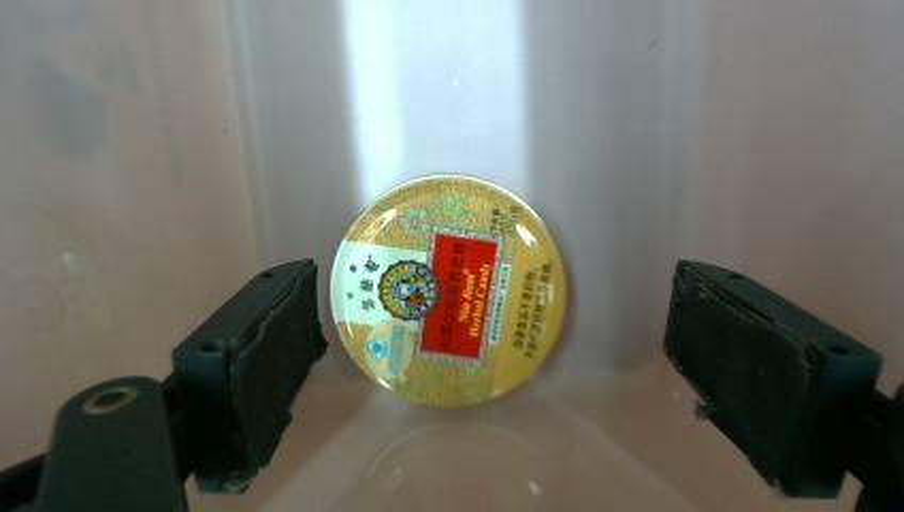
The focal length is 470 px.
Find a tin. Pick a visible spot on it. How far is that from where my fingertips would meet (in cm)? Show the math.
Where the fingertips would meet: pixel (487, 282), depth ≈ 11.2 cm
Tin: pixel (448, 289), depth ≈ 13.4 cm
Ahead = object depth − fingertip depth = 13.4 − 11.2 = 2.2 cm
Right of the fingertips ≈ -1.0 cm
Down from the fingertips ≈ 0.3 cm
Total distance = √(ahead² + right² + down²) = √(2.2² + (-1.0)² + 0.3²) = 2.4 cm
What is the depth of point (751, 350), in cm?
7.1
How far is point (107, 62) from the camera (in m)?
0.149
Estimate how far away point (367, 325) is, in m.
0.136
